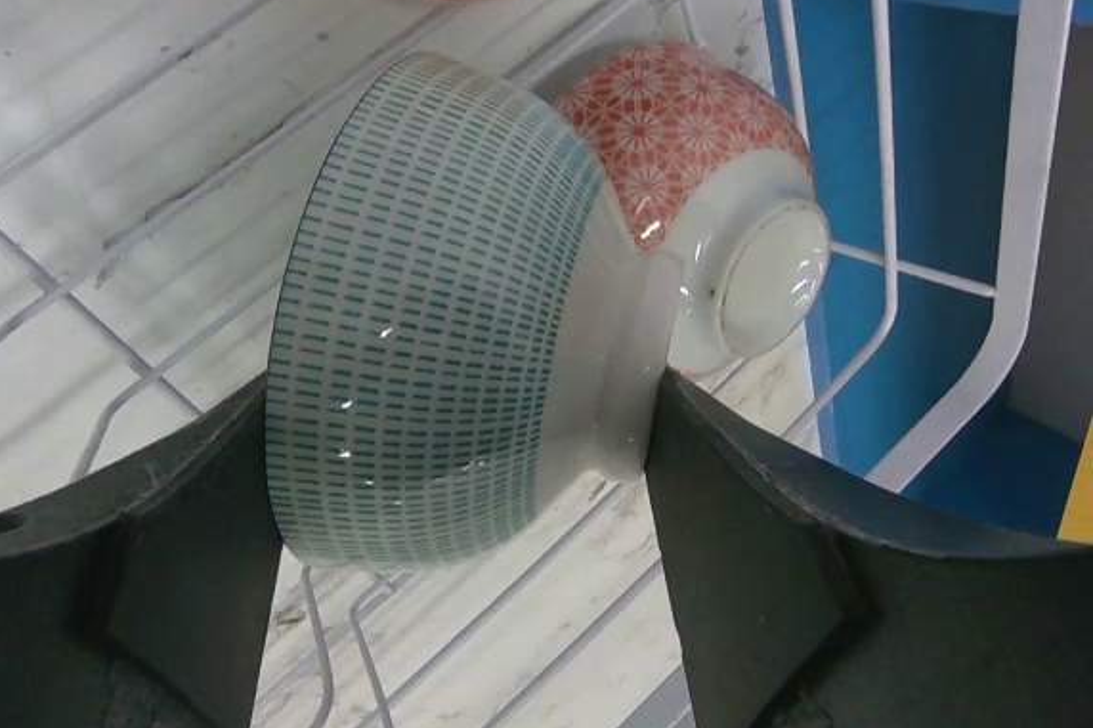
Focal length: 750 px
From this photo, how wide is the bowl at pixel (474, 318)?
Around 6.6 cm
